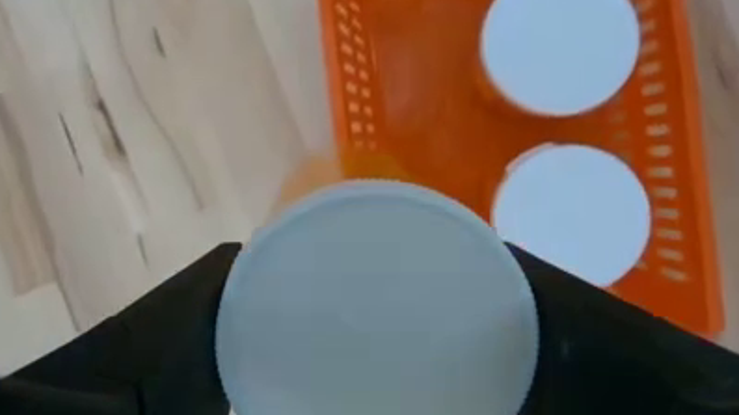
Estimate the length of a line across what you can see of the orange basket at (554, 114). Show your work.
True size ≈ 11.1 cm
Edge pixels: (337, 141), (697, 97)
Size in pixels = √((697 - 337)² + (141 - 97)²) = 363 px
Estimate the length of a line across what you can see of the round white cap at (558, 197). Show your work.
True size ≈ 4.4 cm
Edge pixels: (508, 172), (647, 242)
Size in pixels = √((647 - 508)² + (242 - 172)²) = 156 px
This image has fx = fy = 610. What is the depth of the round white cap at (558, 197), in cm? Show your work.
Distance from the camera = focal length × true size / size in pixels = 610 × 4.4 / 156 = 17.2 cm
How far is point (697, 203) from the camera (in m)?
0.183
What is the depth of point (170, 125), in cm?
26.9
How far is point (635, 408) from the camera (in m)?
0.063
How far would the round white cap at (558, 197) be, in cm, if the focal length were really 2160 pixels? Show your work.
Distance from the camera = focal length × true size / size in pixels = 2160 × 4.4 / 156 = 60.9 cm
